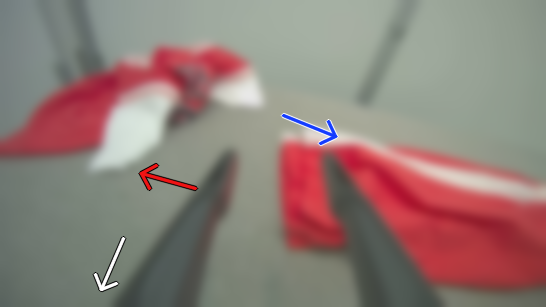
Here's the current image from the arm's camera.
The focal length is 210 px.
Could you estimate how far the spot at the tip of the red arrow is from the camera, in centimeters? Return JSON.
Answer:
{"result_cm": 20.4}
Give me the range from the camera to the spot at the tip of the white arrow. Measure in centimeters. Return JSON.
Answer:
{"result_cm": 13.6}
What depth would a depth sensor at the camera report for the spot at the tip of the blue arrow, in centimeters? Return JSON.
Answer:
{"result_cm": 25.4}
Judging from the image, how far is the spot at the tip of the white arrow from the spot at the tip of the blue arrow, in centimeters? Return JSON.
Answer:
{"result_cm": 25.5}
